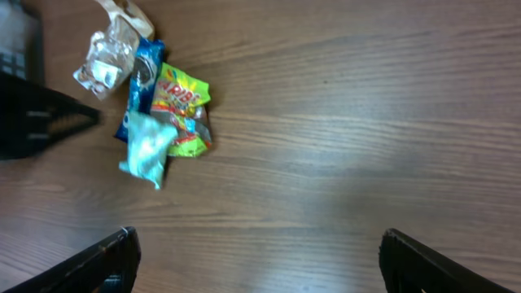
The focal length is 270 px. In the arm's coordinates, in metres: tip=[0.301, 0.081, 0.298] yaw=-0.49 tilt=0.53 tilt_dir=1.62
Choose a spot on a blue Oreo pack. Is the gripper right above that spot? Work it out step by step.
Blue Oreo pack: at (147, 61)
Spot straight below the gripper: (319, 173)
Error right in the image ≈ -0.284 m
Error up in the image ≈ 0.185 m
Image right, in the arm's axes = (cos(yaw), sin(yaw)) = (cos(-0.49), sin(-0.49)) = (0.882, -0.471)
Image up, in the arm's axes = (-sin(yaw), cos(yaw)) = (0.471, 0.882)
Move = error right * image right + error up * image up = -0.284 * (0.882, -0.471) + 0.185 * (0.471, 0.882) = (-0.163, 0.297) m
Goal = tip + move = (0.301, 0.081) + (-0.163, 0.297) = (0.138, 0.378) m
Distance to move = sqrt((-0.163)^2 + 0.297^2) = 0.339 m
Lined up (within 0.02 m)? 0.339 >= 0.02, so no
